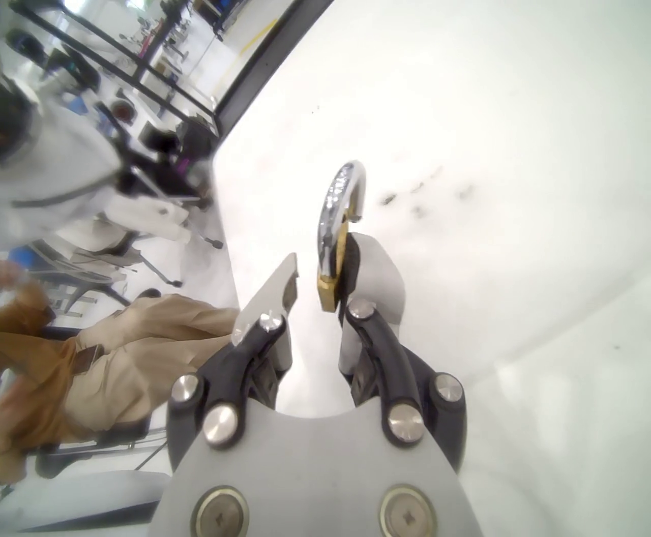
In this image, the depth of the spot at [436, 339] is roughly 0.12 meters.
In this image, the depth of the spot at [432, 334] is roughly 0.12 meters.
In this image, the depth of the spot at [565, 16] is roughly 0.12 meters.
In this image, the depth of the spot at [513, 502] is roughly 0.08 meters.
